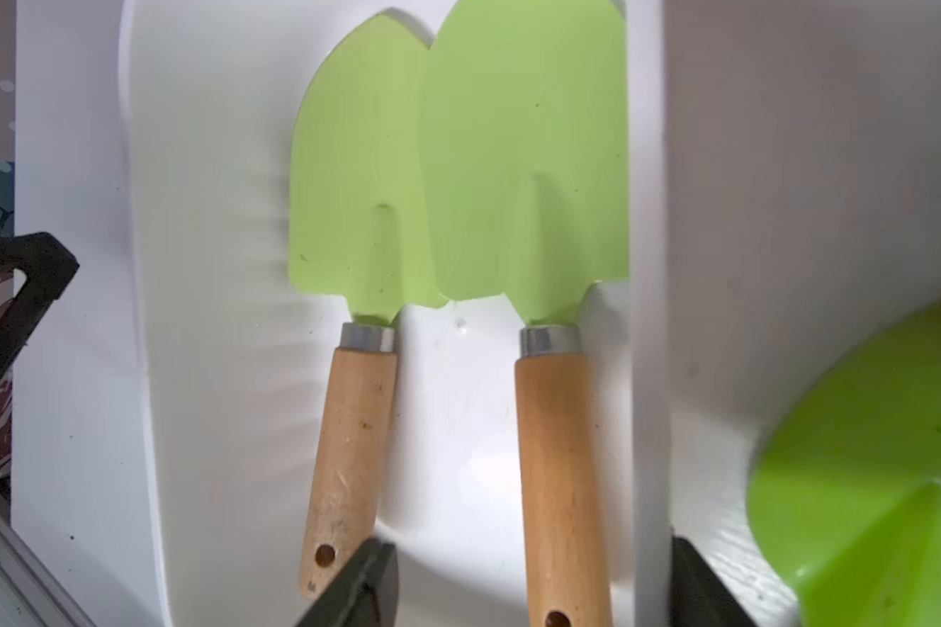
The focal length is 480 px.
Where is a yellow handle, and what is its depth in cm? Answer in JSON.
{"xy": [562, 508], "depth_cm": 12.4}
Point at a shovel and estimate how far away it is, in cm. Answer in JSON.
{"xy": [358, 224], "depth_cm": 16.5}
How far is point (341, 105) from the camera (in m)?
0.161
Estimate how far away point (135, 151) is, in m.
0.139
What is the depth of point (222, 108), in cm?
15.4
